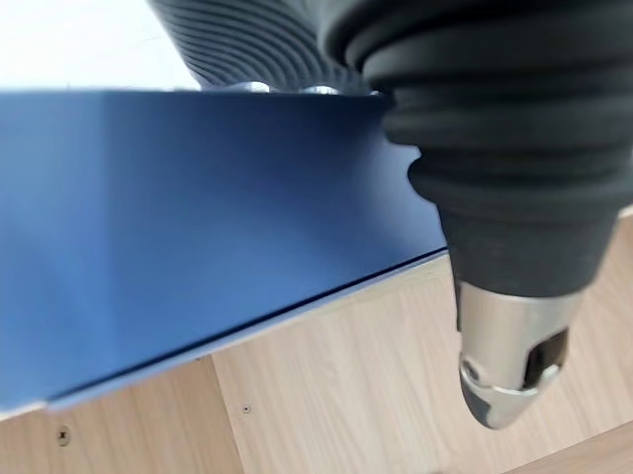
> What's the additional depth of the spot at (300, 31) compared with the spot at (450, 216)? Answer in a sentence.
I'd say 6.7 centimeters.
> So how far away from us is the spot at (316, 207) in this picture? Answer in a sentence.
It's about 6.9 centimeters away.
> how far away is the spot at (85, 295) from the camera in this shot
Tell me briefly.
6.8 centimeters.
